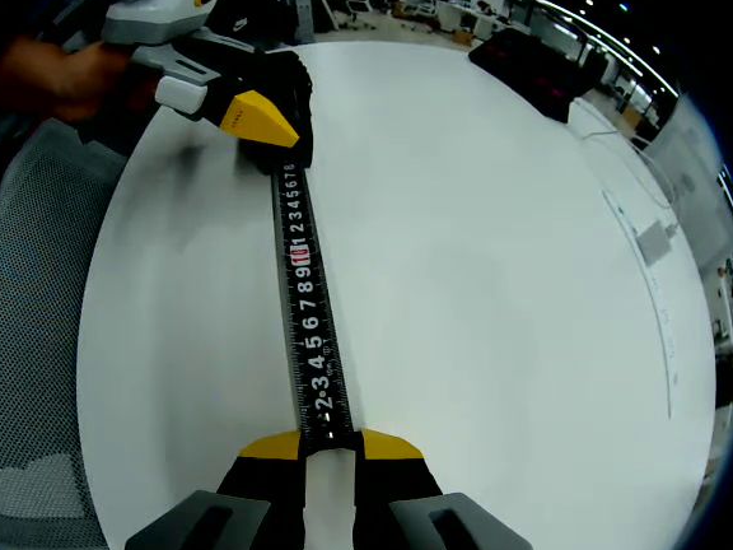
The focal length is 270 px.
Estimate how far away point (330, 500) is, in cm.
11.1
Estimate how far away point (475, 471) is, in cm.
11.2
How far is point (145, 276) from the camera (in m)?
0.163
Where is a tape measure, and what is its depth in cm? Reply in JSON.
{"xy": [316, 367], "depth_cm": 11.7}
